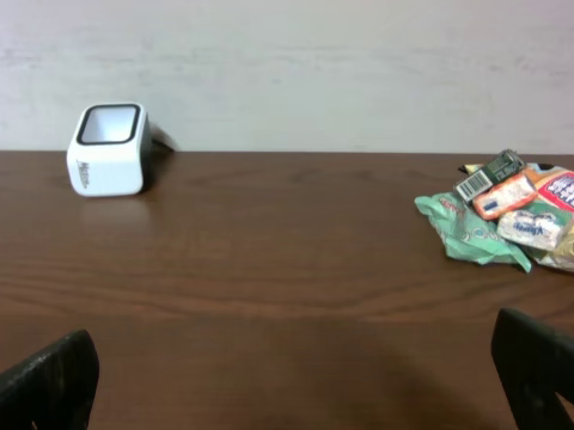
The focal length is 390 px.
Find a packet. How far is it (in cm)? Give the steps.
Location: (474, 244)
Edges: (450, 257), (485, 221)
Size in pixels = sqrt((485 - 450)^2 + (257 - 221)^2) = 50 px
Real size: about 4.8 cm
Depth = focal length * real size / size in pixels = 390 * 4.8 / 50 = 37.4 cm
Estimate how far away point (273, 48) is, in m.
0.531
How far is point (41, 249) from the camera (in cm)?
40.1
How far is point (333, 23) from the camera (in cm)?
51.4
